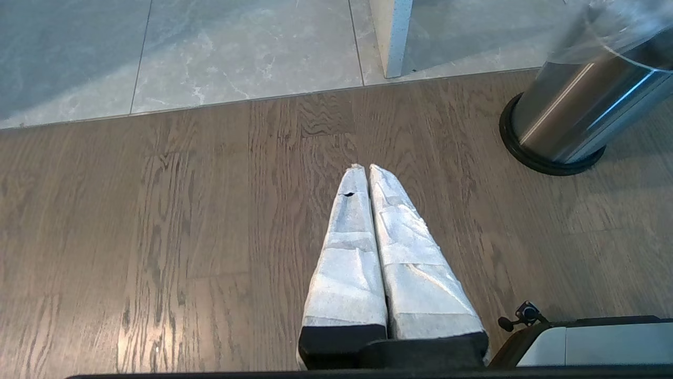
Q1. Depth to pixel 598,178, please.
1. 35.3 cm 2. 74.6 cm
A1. 2. 74.6 cm

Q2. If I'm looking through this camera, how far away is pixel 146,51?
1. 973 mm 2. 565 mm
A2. 1. 973 mm

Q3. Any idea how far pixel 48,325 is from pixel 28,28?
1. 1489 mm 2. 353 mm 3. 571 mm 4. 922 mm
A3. 4. 922 mm

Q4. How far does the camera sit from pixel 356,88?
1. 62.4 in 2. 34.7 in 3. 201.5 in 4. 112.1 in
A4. 2. 34.7 in

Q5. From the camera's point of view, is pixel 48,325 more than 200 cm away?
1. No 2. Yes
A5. 1. No

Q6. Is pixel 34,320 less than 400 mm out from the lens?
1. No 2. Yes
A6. 1. No

